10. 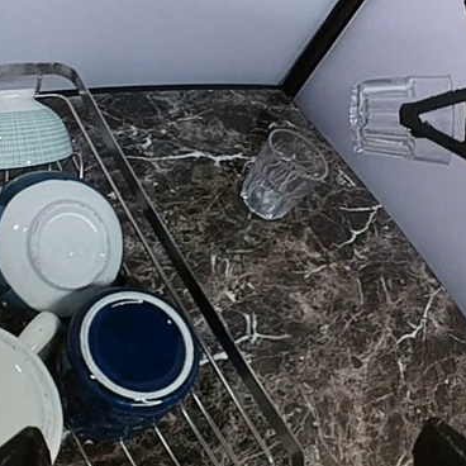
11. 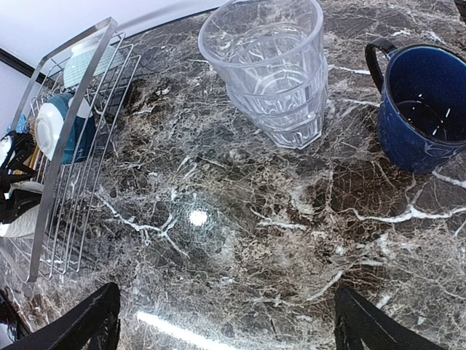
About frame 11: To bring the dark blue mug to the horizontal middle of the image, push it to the left.
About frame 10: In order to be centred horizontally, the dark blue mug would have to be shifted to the right.
